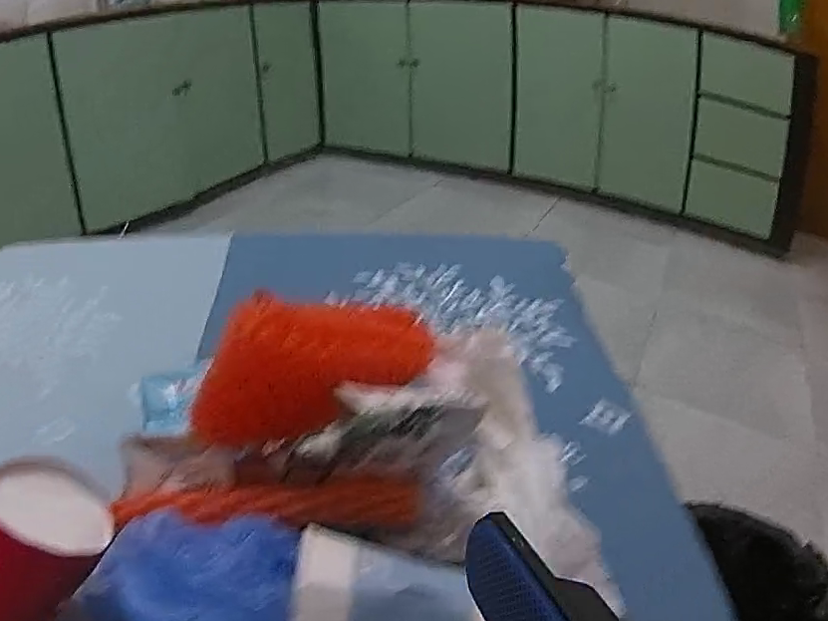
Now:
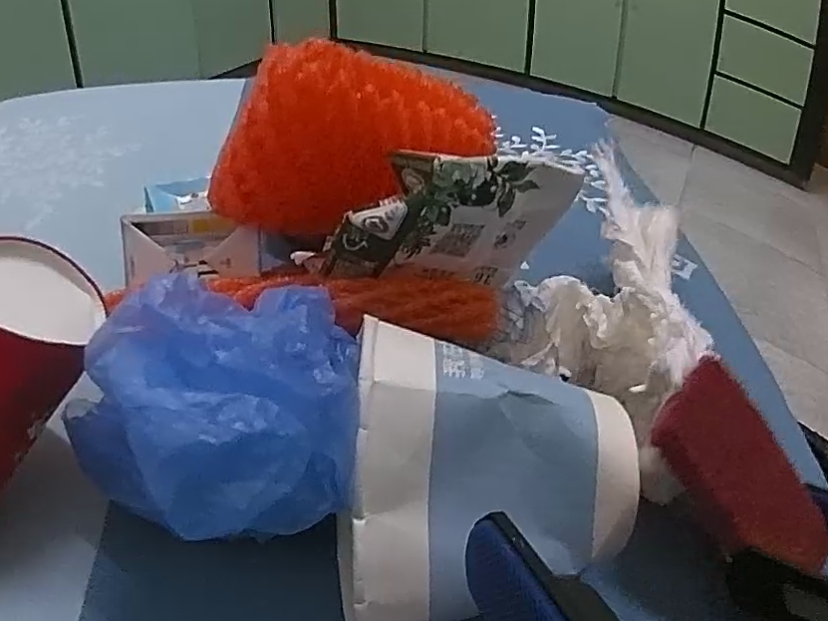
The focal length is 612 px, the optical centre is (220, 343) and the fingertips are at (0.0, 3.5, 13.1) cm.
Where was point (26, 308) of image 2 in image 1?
[53, 526]
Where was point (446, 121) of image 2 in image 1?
[381, 353]
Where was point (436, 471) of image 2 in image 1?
out of view
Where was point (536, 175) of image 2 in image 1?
[442, 414]
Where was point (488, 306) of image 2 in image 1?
[411, 501]
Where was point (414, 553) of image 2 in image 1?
out of view
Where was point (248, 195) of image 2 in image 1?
[219, 429]
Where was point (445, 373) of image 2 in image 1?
[361, 574]
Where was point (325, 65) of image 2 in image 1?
[278, 328]
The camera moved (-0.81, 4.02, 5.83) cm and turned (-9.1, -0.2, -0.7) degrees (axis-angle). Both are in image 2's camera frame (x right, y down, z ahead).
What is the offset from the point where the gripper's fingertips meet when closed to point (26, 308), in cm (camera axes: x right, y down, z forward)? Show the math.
In image 1: (53, 526)
Lens distortion: too large to triangulate
Depth by eye ~ 16.4 cm
Right of the camera ~ -5.4 cm
Down from the camera ~ -1.0 cm
From the fingertips = (right, down, depth) - fingertips = (-5.4, -1.0, 16.4) - (0.0, 3.5, 13.1) = (-5.4, -4.5, 3.3) cm
Is that point where the fingertips would close? no
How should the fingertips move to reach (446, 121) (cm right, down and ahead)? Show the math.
In image 1: (381, 353)
Lens distortion: too large to triangulate
Depth by eye ~ 18.4 cm
Right of the camera ~ 7.5 cm
Down from the camera ~ -7.4 cm
From the fingertips = (right, down, depth) - fingertips = (7.5, -7.4, 18.4) - (0.0, 3.5, 13.1) = (7.5, -10.9, 5.3) cm
Is that point where the fingertips would close? no
